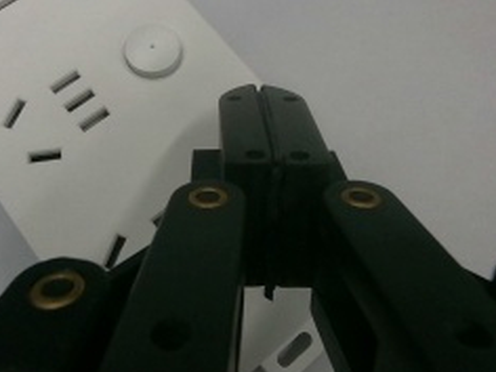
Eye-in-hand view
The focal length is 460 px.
Q: how wide the round button is?
A: About 1.4 cm, judging by the image.
Q: What's the depth to the round button?
A: Its depth is about 11.4 cm.
